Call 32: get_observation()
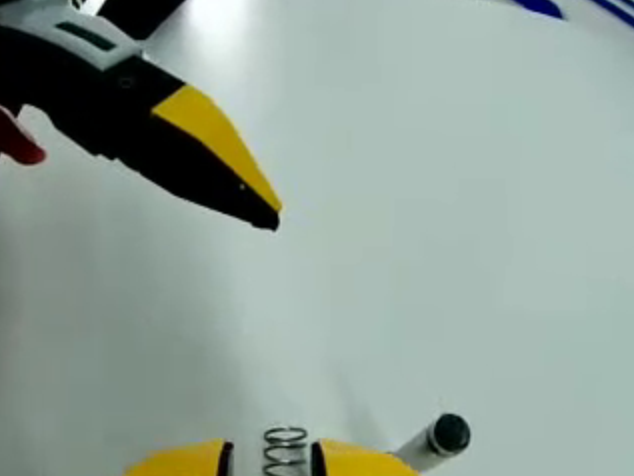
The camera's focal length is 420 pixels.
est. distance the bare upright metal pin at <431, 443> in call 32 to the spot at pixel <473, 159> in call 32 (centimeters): 23
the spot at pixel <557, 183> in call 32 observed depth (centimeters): 28
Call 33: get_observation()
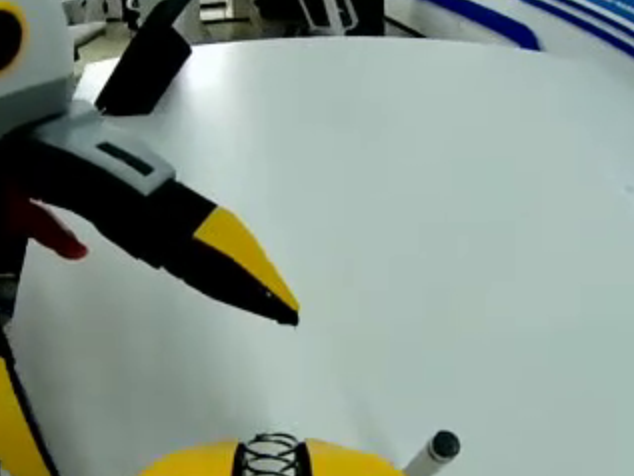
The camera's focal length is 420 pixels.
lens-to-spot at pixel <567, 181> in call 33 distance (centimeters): 38
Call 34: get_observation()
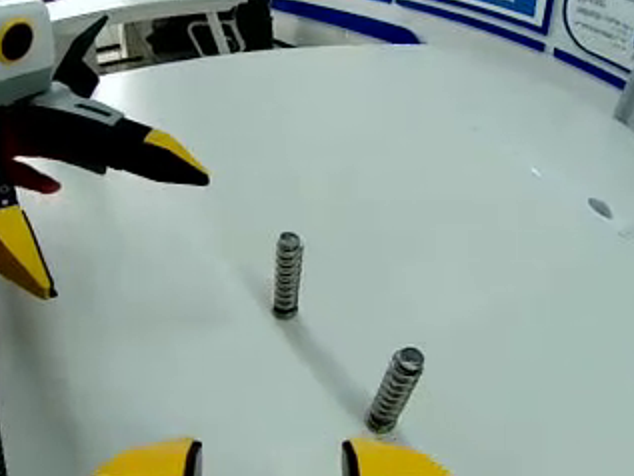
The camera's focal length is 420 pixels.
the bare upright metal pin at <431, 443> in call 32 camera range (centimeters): 9
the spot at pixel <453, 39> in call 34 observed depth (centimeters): 241
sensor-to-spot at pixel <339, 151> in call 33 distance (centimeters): 38
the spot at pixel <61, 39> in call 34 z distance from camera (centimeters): 165
